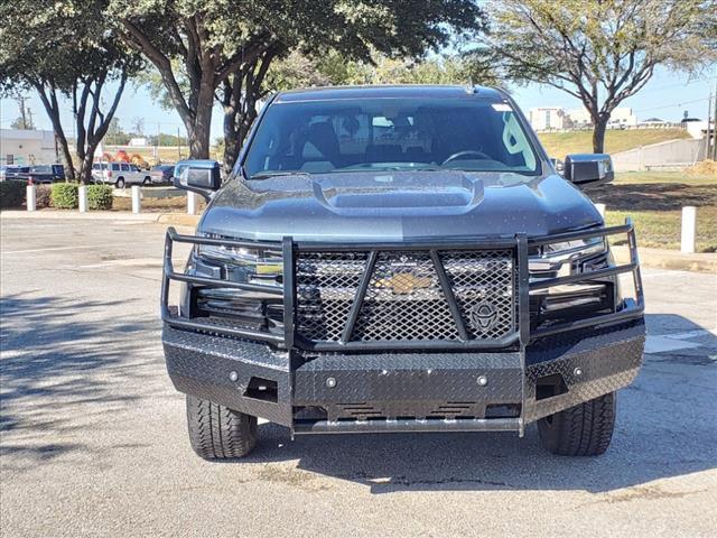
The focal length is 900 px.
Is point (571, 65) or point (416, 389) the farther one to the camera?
point (571, 65)

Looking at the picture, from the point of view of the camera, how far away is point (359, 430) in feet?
12.6

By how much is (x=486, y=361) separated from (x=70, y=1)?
17.9m

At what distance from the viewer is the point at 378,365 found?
371 centimetres

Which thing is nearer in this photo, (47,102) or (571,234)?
(571,234)

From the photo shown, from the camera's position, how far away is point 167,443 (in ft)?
16.8

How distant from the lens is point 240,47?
2386 centimetres

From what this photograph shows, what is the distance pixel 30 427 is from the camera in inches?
215

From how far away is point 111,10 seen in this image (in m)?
19.2

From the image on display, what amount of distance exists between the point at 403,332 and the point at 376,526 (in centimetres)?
90

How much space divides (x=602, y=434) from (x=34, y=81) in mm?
38380

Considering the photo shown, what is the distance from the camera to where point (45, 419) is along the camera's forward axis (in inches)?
221

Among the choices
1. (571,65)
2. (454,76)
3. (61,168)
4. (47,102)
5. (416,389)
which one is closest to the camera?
(416,389)

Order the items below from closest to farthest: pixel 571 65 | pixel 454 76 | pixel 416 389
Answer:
pixel 416 389 → pixel 571 65 → pixel 454 76

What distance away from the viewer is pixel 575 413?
4570 millimetres

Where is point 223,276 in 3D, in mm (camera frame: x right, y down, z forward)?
(-606, 33, 4031)

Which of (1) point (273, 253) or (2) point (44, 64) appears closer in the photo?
(1) point (273, 253)

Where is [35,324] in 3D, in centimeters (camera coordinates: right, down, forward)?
(-316, 54, 877)

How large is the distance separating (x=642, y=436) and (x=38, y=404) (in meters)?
3.85

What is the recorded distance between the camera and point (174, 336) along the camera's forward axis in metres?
4.12

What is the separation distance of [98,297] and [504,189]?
7.24 metres

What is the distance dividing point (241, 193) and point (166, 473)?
1494 millimetres

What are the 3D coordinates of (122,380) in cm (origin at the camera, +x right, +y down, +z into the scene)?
(-173, 82, 660)
